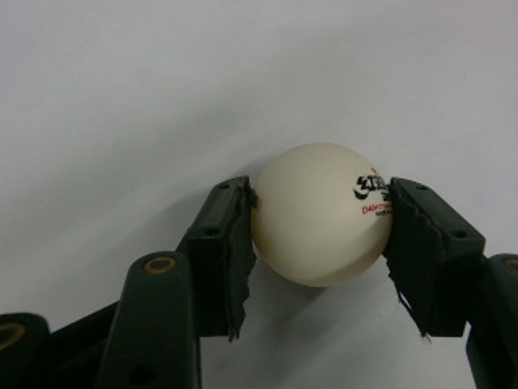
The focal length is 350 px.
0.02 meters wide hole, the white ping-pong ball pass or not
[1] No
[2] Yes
1
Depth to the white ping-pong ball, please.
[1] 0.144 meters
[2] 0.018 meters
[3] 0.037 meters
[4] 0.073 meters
4
